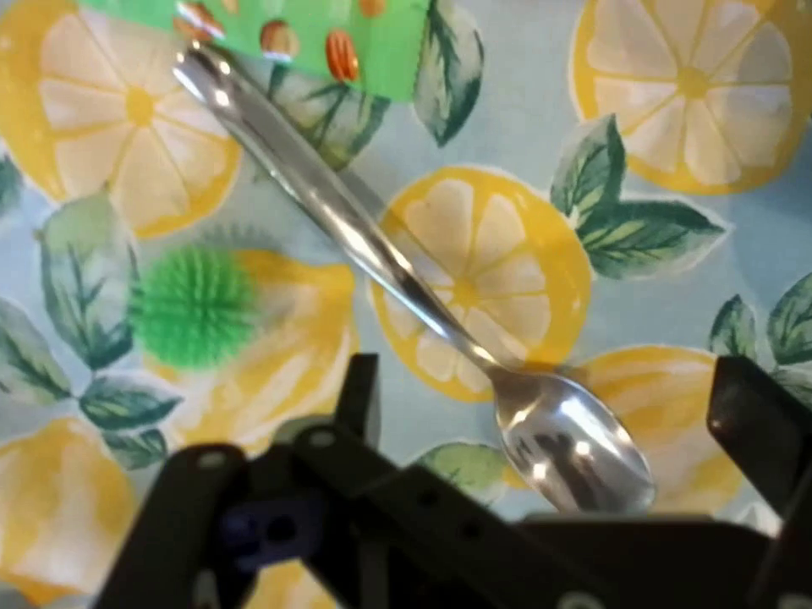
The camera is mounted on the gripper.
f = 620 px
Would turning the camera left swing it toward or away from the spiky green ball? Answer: toward
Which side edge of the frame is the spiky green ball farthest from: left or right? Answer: right
